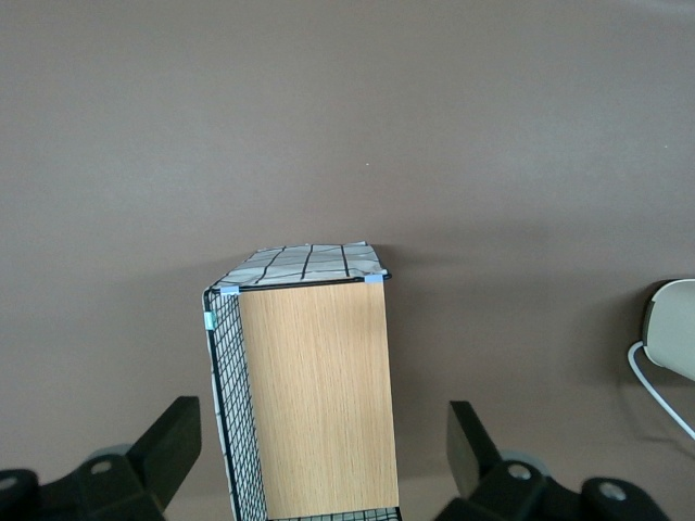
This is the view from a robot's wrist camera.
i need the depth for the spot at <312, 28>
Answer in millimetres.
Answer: 525 millimetres
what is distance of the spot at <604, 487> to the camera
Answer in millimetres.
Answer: 91 millimetres
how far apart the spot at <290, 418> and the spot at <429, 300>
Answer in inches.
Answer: 10.3 inches
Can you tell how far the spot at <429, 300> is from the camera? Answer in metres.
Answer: 0.582 metres
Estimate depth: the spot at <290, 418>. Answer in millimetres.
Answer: 409 millimetres
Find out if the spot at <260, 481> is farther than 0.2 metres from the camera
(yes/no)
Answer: yes
